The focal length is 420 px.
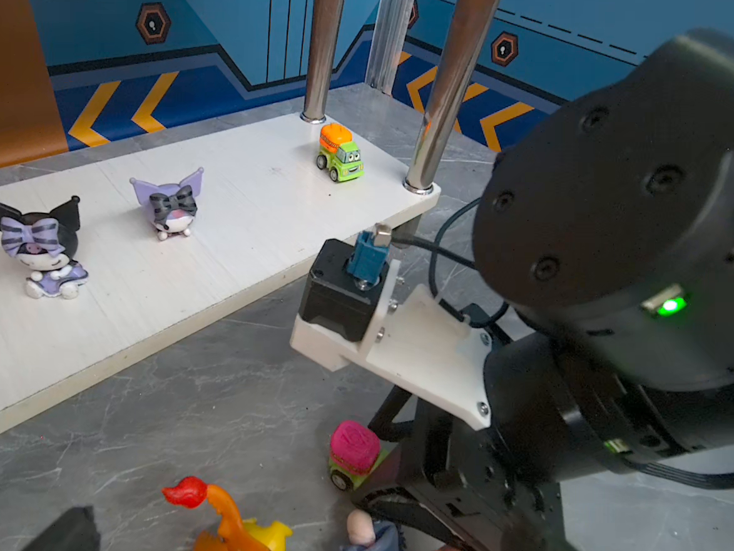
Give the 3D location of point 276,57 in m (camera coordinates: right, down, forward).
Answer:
(-0.151, -0.329, 0.675)

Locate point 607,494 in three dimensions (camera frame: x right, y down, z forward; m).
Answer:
(0.163, 0.143, 0.320)

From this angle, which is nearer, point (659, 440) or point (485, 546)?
point (659, 440)

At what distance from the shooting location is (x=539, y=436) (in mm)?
176

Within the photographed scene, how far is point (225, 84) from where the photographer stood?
62.8cm

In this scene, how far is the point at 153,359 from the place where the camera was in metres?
0.298

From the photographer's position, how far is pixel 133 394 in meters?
0.275

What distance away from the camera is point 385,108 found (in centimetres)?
74.1

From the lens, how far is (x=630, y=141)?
0.362ft

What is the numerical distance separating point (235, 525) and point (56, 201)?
0.268 meters

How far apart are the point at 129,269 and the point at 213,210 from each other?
89 millimetres

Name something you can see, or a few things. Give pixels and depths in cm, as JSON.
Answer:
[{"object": "black-purple eared heads", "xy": [40, 248], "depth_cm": 21.4}, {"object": "orange-topped green block", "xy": [338, 151], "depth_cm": 39.7}]

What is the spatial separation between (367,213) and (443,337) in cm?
20.4

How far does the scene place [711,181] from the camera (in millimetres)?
94

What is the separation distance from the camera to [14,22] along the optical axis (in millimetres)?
391

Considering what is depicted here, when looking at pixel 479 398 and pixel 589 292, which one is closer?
pixel 589 292

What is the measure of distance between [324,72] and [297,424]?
1.147 feet
